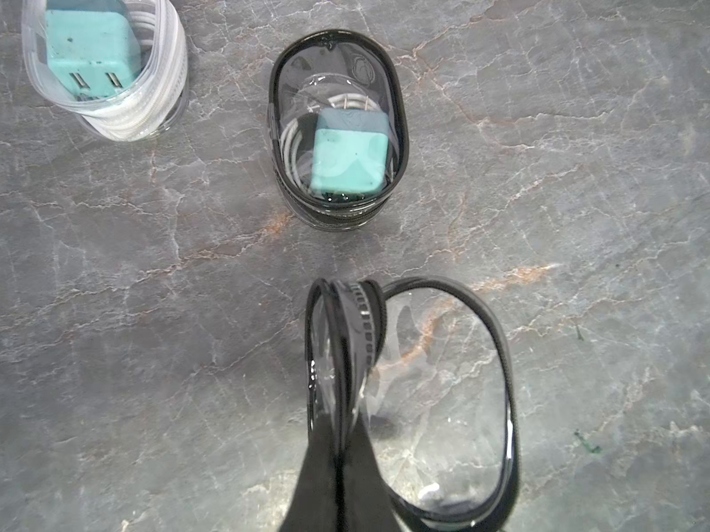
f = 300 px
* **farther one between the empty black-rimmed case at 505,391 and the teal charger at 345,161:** the empty black-rimmed case
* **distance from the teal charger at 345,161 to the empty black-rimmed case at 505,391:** 161 millimeters
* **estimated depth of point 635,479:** 195 millimeters
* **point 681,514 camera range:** 196 millimeters
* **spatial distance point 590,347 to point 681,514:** 100 millimeters
